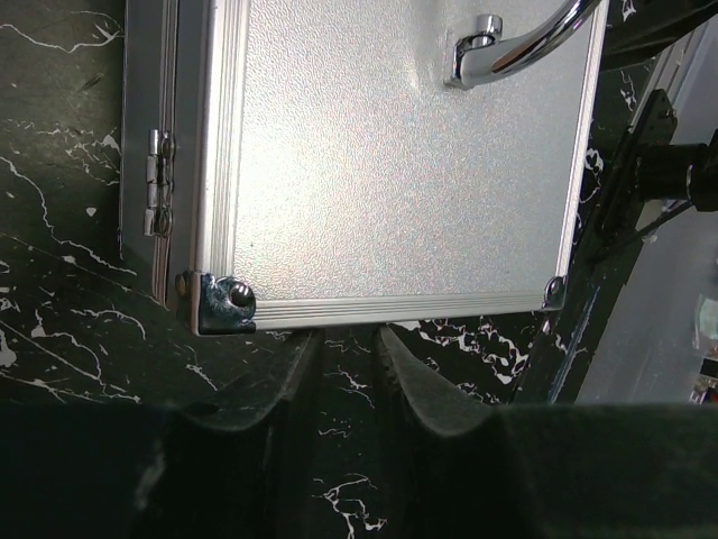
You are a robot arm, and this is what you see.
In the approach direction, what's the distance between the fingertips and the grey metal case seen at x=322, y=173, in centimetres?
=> ~1.8 cm
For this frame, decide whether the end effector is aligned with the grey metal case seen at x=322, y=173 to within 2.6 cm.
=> No
